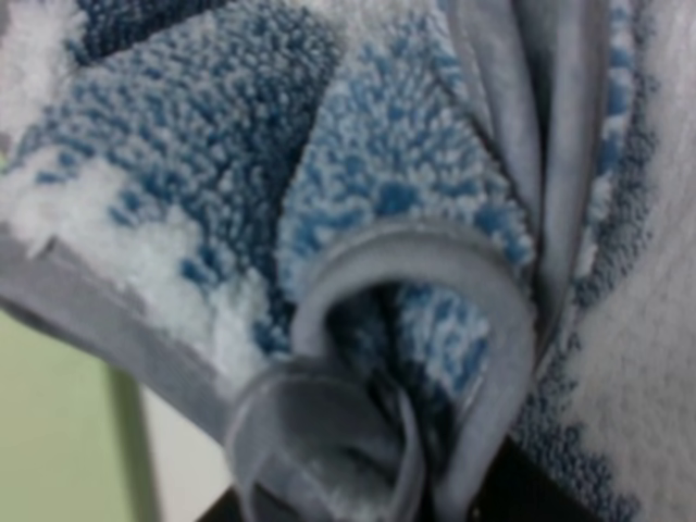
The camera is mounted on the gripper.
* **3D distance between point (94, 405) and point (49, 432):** 2.0cm.
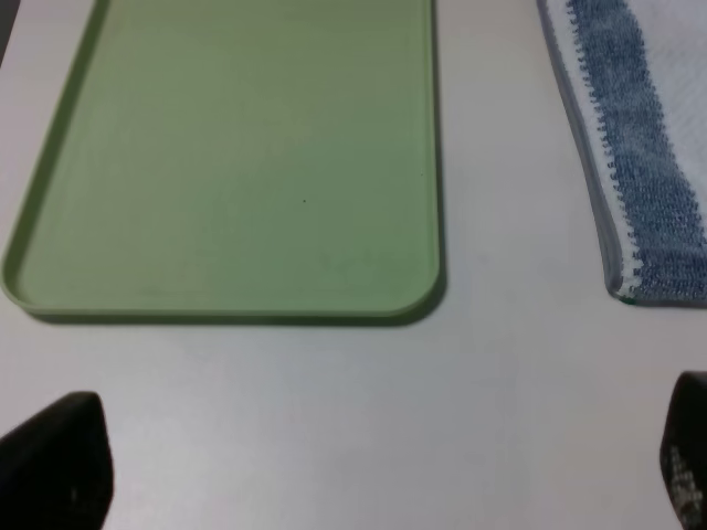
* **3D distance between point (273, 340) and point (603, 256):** 19.8cm.
